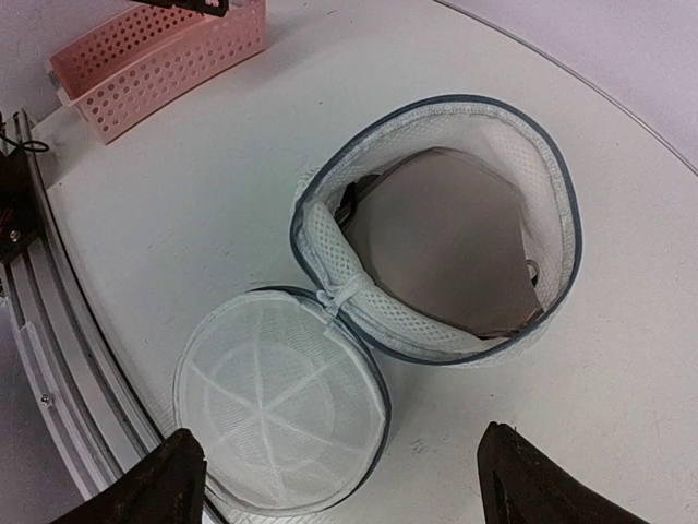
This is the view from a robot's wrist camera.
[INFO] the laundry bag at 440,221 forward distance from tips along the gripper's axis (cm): 16
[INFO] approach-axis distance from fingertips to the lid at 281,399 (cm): 10
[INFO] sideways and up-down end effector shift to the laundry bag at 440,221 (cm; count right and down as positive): [+6, -1]
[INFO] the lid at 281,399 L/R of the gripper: left
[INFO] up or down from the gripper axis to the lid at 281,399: down
